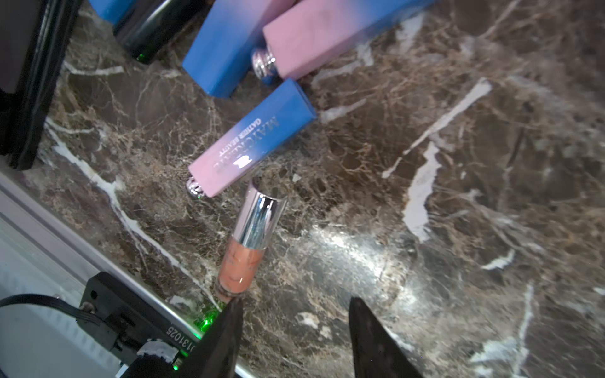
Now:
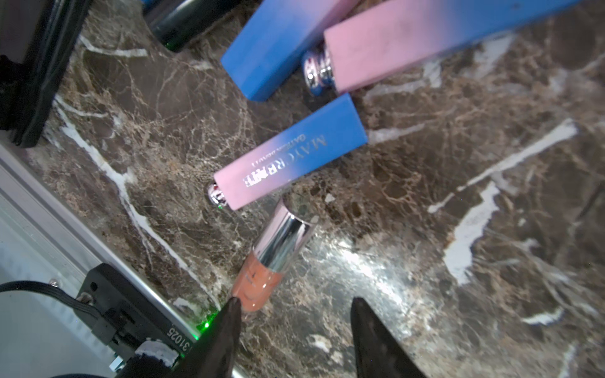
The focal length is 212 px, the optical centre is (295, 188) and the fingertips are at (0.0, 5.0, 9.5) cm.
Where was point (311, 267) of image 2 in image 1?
[289, 245]
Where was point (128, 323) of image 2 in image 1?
[129, 327]
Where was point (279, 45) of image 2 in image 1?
[228, 44]
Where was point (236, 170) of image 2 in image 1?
[207, 160]
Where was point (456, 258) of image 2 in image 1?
[414, 217]
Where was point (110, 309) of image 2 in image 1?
[111, 315]
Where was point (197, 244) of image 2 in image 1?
[185, 240]
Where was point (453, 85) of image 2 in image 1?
[383, 61]
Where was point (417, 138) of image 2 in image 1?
[362, 112]
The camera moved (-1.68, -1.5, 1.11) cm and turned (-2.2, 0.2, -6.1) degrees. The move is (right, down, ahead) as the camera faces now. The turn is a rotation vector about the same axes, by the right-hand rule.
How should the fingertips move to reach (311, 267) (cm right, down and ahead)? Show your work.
In image 1: (289, 245)
Lens distortion: small
With the camera's turn undone = (289, 245) rotated by (2.2, -0.2, 6.1) degrees = (283, 235)
Disparity in y = 235 - 267 = -32 px
Pixels from centre = 235 - 188 = 47 px
Depth = (focal length * move down - pixels from centre * move ahead) / disparity = (212 * (-1.5) - 47 * 1.11) / (-32) = (-318 - 52.17) / (-32) = -370.17 / (-32) = 11.6 cm
Right of the camera ~ 0.8 cm
Down from the camera ~ 4.0 cm
Offset = (right, down, depth) - fingertips = (0.8, 4.0, 11.6) - (0.0, 5.0, 9.5) = (0.8, -1.0, 2.1) cm
Would the fingertips close on that exact spot? no
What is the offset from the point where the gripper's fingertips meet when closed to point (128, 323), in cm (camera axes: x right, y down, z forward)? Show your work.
In image 1: (129, 327)
Lens distortion: small
With the camera's turn undone = (129, 327) rotated by (2.2, -0.2, 6.1) degrees = (118, 298)
Disparity in y = 298 - 323 = -25 px
Pixels from centre = 298 - 188 = 110 px
Depth = (focal length * move down - pixels from centre * move ahead) / disparity = (212 * (-1.5) - 110 * 1.11) / (-25) = (-318 - 122.1) / (-25) = -440.1 / (-25) = 17.6 cm
Right of the camera ~ -13.9 cm
Down from the camera ~ 10.5 cm
Offset = (right, down, depth) - fingertips = (-13.9, 10.5, 17.6) - (0.0, 5.0, 9.5) = (-13.9, 5.5, 8.1) cm
Would the fingertips close on that exact spot? no
